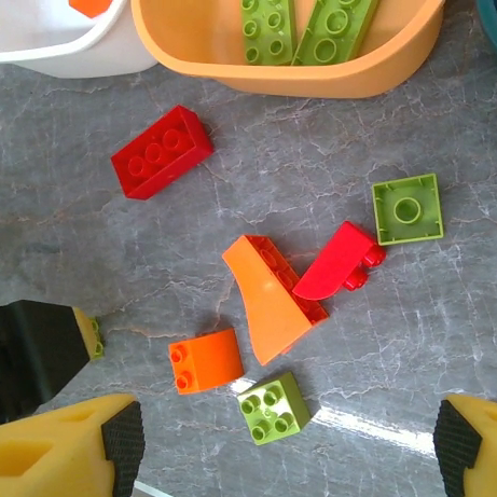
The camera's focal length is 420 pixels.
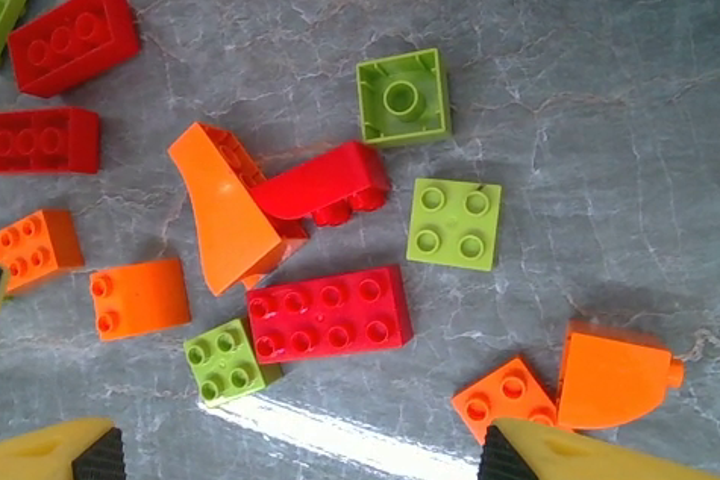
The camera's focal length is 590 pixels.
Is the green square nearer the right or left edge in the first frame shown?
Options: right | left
right
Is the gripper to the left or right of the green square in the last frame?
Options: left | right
right
